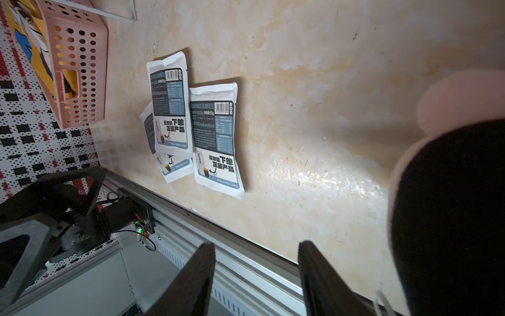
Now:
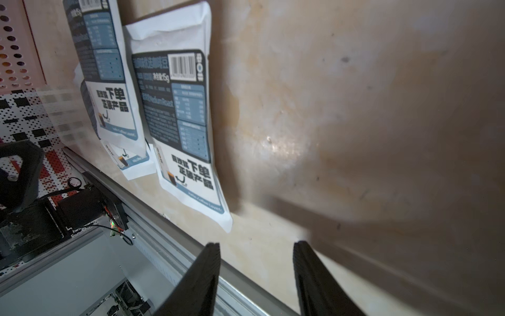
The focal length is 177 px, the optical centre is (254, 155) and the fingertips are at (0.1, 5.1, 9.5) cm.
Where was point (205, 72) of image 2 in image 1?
[233, 110]
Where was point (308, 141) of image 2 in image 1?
[281, 140]
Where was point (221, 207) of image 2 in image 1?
[238, 184]
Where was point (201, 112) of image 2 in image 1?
[230, 129]
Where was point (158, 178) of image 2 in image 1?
[194, 175]
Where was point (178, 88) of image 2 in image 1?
[218, 118]
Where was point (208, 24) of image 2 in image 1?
[235, 90]
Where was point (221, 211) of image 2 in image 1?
[237, 187]
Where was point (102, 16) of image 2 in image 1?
[178, 83]
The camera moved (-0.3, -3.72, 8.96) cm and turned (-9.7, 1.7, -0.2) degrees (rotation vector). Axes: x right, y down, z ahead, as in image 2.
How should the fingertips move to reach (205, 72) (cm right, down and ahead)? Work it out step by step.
Match in image 1: (233, 110)
Lens distortion: small, but non-square pixels can throw off triangulation
Depth by eye ≈ 8.5 cm
Right of the camera ≈ -2.3 cm
Down from the camera ≈ -3.7 cm
From the fingertips = (right, down, depth) - fingertips = (-2.3, -3.7, 8.5) - (0.1, 5.1, 9.5) = (-2.4, -8.8, -1.0) cm
Between the fingers? no
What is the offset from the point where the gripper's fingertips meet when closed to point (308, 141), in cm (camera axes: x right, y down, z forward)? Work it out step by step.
Match in image 1: (281, 140)
Lens distortion: small, but non-square pixels can throw off triangulation
Depth by eye ≈ 8.1 cm
Right of the camera = (x - centre x) · depth / focal length = (308 - 254) · 8.1 / 177 = 2.5 cm
Down from the camera = (y - centre y) · depth / focal length = (141 - 155) · 8.1 / 177 = -0.6 cm
From the fingertips = (right, down, depth) - fingertips = (2.5, -0.6, 8.1) - (0.1, 5.1, 9.5) = (2.4, -5.7, -1.4) cm
Between the fingers? no
